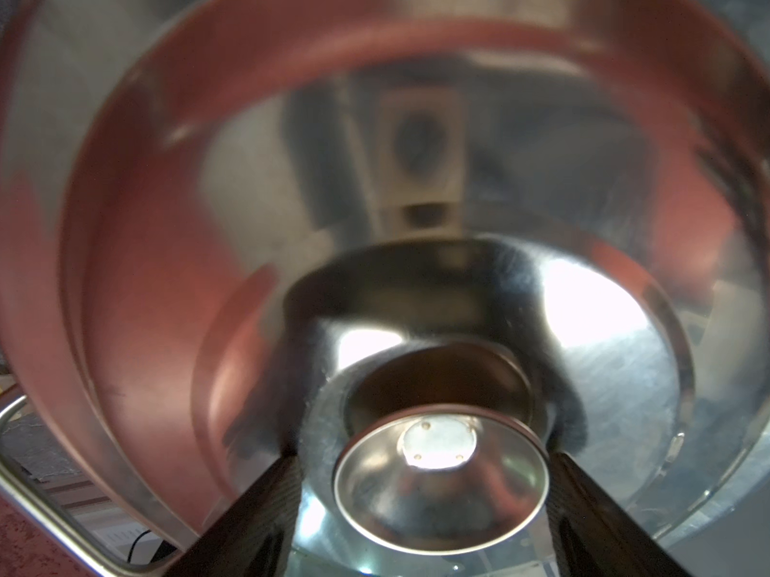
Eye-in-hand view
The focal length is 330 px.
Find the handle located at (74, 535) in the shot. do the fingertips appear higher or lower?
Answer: higher
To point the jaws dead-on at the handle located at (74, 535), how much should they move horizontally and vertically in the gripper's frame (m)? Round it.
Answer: left: 0.13 m, then down: 0.05 m
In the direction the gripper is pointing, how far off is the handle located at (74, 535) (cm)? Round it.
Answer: approx. 1 cm
